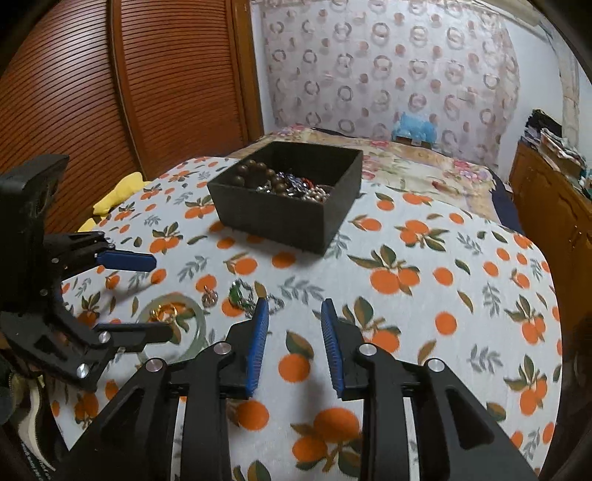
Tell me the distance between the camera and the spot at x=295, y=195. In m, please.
0.25
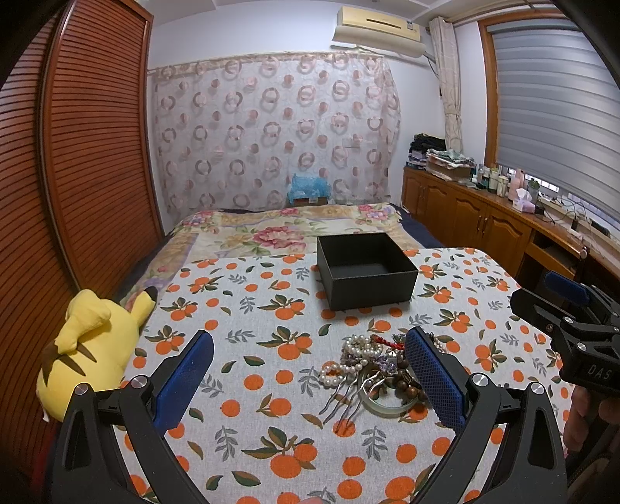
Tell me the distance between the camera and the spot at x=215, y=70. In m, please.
1.45
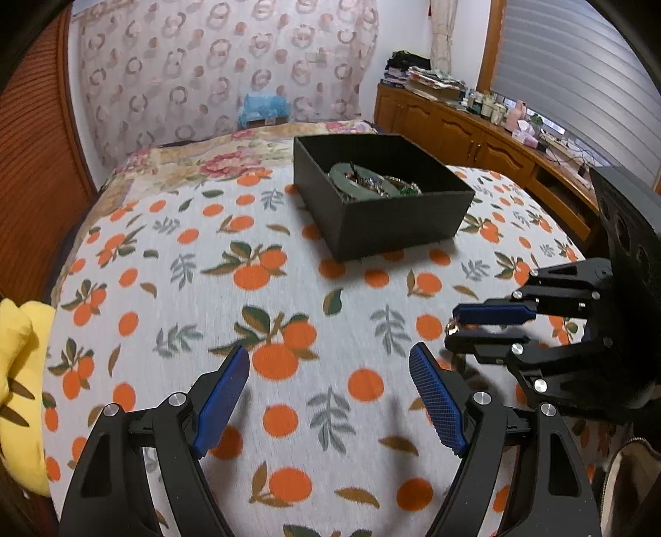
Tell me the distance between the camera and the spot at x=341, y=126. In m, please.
1.22
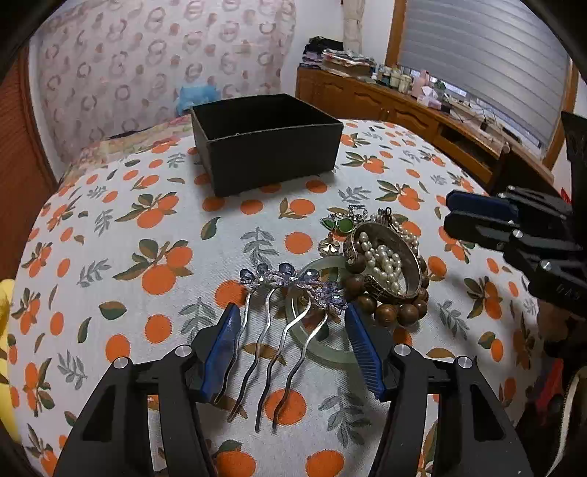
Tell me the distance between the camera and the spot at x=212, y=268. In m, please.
0.15
